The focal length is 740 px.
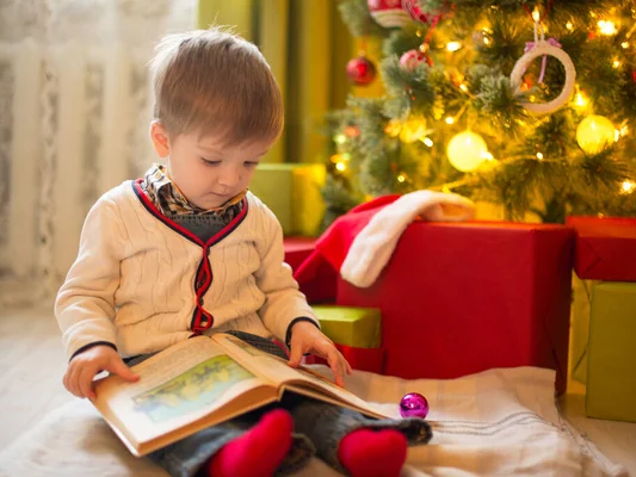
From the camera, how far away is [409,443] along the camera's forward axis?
3.26 feet

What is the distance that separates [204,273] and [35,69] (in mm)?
1137

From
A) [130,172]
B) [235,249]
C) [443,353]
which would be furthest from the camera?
[130,172]

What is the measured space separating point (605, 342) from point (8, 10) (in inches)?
65.0

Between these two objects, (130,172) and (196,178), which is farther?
(130,172)

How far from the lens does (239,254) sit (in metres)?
1.15

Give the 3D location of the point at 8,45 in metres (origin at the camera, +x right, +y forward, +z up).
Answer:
(-0.81, 1.95, 0.51)

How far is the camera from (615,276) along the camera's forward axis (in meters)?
1.29

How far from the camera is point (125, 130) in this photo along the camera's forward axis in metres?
1.98

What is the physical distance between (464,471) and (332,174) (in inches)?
46.1

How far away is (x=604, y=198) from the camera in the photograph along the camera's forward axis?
5.27 ft

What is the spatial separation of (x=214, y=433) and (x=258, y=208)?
0.44 m

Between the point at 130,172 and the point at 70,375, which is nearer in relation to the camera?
the point at 70,375

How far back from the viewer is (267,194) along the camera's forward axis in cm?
184

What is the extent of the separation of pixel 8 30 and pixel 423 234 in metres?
1.27

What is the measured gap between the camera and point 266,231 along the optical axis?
1.20m

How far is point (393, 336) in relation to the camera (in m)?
1.43

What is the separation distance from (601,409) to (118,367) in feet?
2.71

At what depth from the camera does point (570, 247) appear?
53.8 inches

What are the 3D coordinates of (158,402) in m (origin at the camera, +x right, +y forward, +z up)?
(-0.20, 0.91, -0.20)

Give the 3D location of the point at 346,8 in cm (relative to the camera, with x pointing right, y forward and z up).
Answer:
(7, 182, 57)

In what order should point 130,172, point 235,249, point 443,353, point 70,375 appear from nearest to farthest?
point 70,375
point 235,249
point 443,353
point 130,172

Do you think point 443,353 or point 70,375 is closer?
point 70,375
